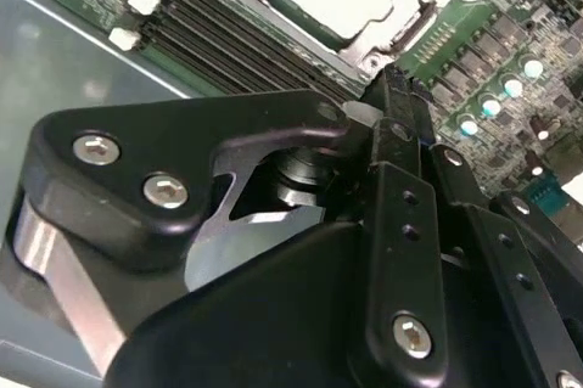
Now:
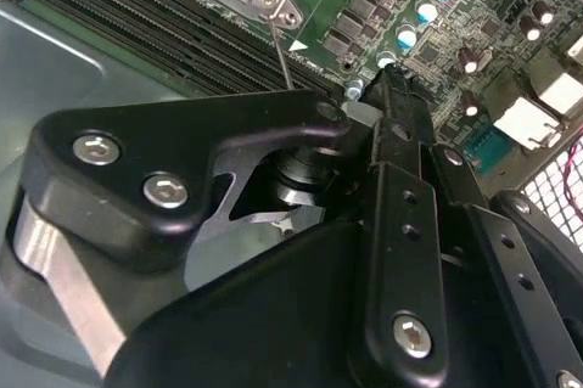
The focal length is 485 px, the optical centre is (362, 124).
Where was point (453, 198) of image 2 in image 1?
on the gripper
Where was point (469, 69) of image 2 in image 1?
[541, 137]
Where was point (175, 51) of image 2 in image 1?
hidden
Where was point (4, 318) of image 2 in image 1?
hidden
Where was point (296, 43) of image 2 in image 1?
hidden
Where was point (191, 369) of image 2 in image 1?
on the gripper
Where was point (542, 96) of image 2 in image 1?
out of view
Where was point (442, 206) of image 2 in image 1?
on the gripper
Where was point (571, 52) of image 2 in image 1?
out of view
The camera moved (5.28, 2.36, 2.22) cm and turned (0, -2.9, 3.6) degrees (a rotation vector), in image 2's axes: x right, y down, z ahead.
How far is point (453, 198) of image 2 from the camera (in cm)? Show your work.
In image 1: it moves with the camera, so can't triangulate
Depth by eye ≈ 10.5 cm
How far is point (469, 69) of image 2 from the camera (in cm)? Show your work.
In image 1: (541, 137)
Lens distortion: small
Corrected for the turn = (541, 137) rotated by (0, 2.9, -3.6) degrees = (570, 125)
Disparity in x = 570 - 469 = 101 px
Pixels from centre = 570 - 362 = 208 px
Depth = (focal length · move right - pixels from centre · move ahead) / disparity = (485 · 5.28 - 208 · 2.22) / 101 = (2560.8 - 461.76) / 101 = 2099.04 / 101 = 20.8 cm
